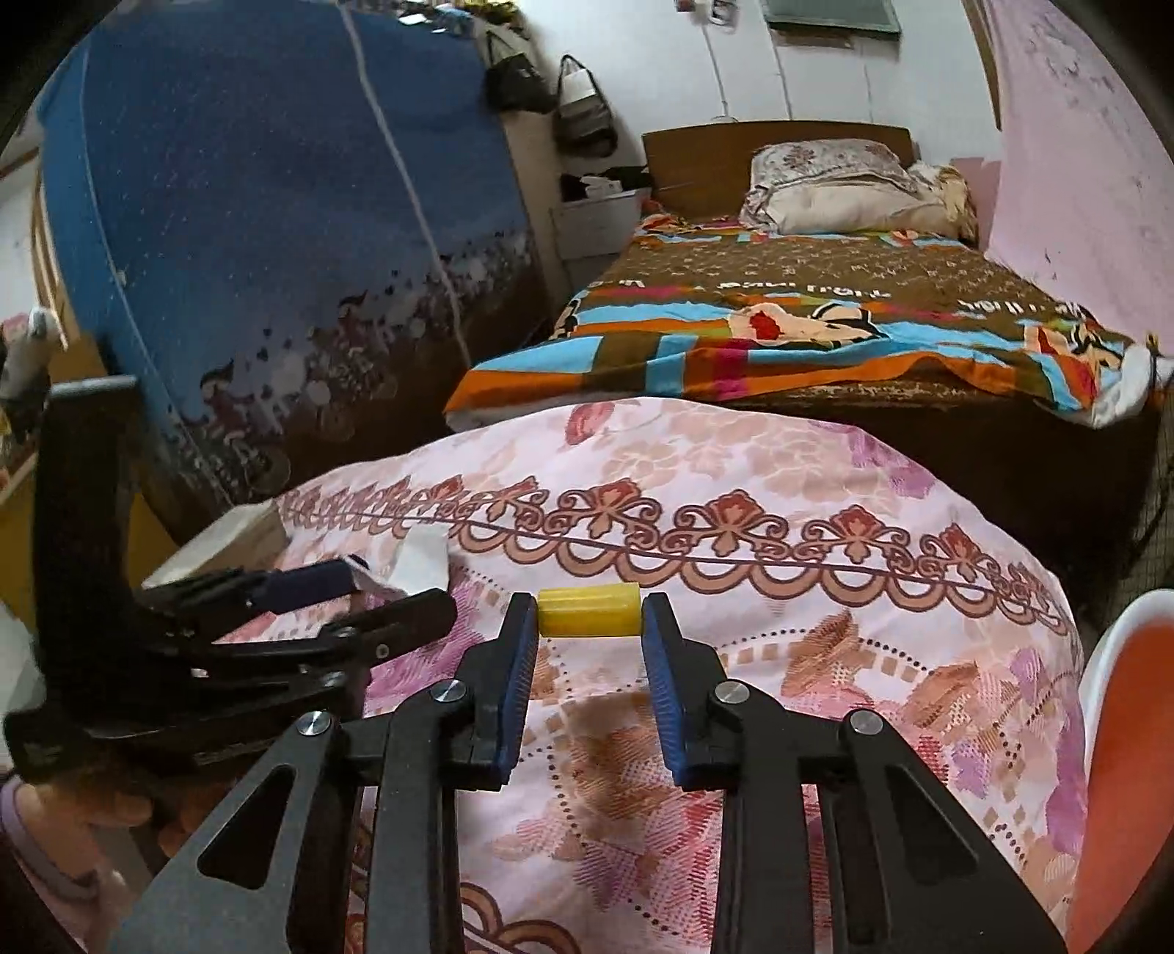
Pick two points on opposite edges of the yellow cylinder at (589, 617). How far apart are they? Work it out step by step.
Actual size ~ 1.5 cm
Endpoints: (588, 586), (590, 638)
Apparent size = sqrt((590 - 588)**2 + (638 - 586)**2) = 52 px
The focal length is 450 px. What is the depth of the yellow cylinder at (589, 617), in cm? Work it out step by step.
Depth = focal length * actual size / apparent size = 450 * 1.5 / 52 = 13.0 cm
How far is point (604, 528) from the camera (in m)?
0.175
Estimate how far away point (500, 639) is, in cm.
9.7
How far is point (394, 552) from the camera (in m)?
0.202
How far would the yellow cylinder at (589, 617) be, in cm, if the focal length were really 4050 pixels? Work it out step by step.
Depth = focal length * actual size / apparent size = 4050 * 1.5 / 52 = 116.8 cm
